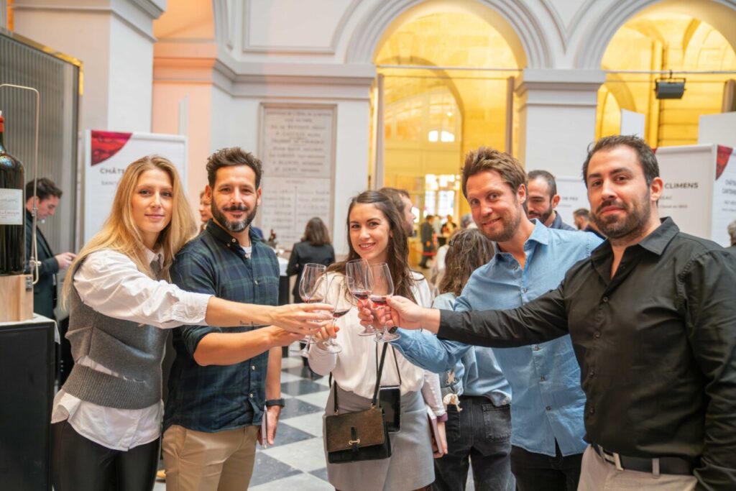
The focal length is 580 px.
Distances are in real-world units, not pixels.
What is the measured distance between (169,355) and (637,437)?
3014mm

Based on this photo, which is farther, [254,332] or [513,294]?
[513,294]

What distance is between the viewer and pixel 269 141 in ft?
29.2

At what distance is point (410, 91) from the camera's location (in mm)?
15273

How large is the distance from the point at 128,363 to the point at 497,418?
1.43 meters

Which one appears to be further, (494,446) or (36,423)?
(494,446)

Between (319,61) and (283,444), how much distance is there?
626 centimetres

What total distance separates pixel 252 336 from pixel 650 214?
117 cm

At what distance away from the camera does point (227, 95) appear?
8.61 metres

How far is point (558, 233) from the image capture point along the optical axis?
2.15 meters

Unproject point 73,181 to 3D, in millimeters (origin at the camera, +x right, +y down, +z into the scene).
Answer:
(-2513, -546, 4980)

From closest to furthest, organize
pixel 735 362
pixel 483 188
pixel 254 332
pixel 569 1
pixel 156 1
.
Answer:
pixel 735 362 < pixel 254 332 < pixel 483 188 < pixel 156 1 < pixel 569 1

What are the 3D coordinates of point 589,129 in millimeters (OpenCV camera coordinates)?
(3234, -1698, 8508)

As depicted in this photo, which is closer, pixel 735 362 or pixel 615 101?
pixel 735 362

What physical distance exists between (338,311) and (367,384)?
1.36ft

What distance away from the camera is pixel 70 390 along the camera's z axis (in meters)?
1.87

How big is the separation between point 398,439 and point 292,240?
6.97m

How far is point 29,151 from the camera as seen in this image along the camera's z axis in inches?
173

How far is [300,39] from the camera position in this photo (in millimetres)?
8766

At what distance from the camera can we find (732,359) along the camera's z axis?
4.37ft

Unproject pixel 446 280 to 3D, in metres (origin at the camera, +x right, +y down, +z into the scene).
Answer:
(0.35, 0.16, 2.63)

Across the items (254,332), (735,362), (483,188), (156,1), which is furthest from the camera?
(156,1)

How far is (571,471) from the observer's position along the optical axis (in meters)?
1.95
